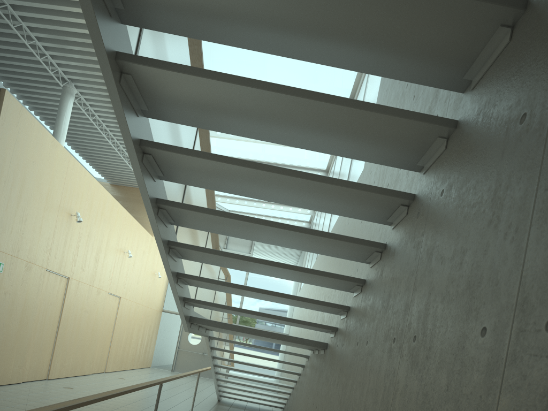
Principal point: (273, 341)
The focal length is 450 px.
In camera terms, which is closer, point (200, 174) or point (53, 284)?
point (200, 174)

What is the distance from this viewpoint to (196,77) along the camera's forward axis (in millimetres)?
1982

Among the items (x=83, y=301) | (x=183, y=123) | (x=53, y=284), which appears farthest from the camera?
(x=83, y=301)

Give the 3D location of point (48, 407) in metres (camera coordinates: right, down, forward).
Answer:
(-1.15, 0.34, 2.33)

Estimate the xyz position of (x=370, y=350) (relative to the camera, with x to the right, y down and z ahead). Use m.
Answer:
(0.59, 0.05, 2.81)

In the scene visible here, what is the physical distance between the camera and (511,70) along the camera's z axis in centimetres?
152

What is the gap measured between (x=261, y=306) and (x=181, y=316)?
40.0 feet

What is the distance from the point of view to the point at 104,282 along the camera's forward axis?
10.7 meters

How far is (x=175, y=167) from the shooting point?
8.74 feet

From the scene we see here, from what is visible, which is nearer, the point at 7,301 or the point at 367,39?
the point at 367,39

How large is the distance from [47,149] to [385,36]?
23.3ft

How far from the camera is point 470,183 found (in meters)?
1.69

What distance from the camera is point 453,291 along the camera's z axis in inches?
65.0

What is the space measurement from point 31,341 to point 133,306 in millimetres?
5294

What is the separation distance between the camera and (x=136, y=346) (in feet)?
46.7

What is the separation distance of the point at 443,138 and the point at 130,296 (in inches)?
462

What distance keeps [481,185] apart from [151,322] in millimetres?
14674

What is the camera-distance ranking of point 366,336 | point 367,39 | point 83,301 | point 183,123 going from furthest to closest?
point 83,301 > point 366,336 > point 183,123 > point 367,39

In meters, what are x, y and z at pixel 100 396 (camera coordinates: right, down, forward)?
(-1.14, 0.36, 2.99)

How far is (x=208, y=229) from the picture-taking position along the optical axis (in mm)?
3322

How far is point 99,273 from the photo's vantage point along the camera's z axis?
10297 mm

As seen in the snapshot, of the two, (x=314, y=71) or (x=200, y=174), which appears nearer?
(x=200, y=174)

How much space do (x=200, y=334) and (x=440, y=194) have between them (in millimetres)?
4248
